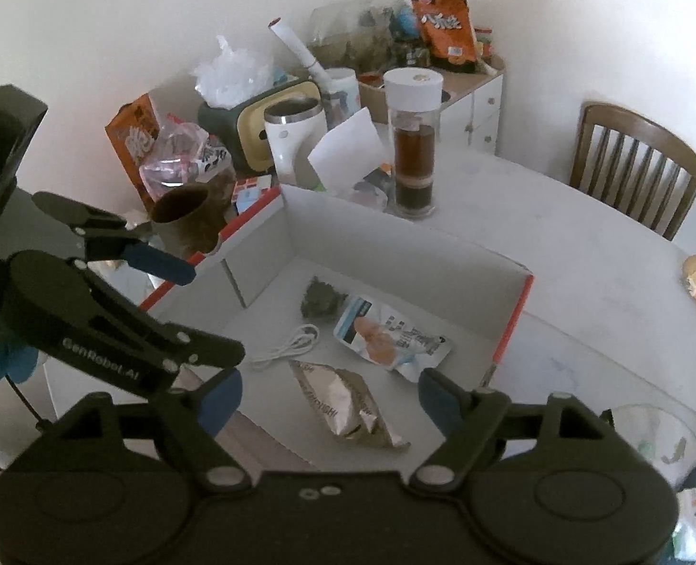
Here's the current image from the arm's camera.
The spot at pixel (x=172, y=158) is how far from the camera?
[1] 17 in [2] 33 in
[1]
Work out how far the spot at pixel (x=262, y=138) is from the camera's viewpoint.
[1] 10 in [2] 20 in
[2]
Based on this photo, what's the distance between the spot at pixel (x=471, y=118) and the spot at pixel (x=353, y=190)?
[1] 16 in [2] 23 in
[2]
which of the spot at pixel (x=471, y=118) and the spot at pixel (x=227, y=113) does the camera see from farther away
[1] the spot at pixel (x=471, y=118) [2] the spot at pixel (x=227, y=113)
[1]
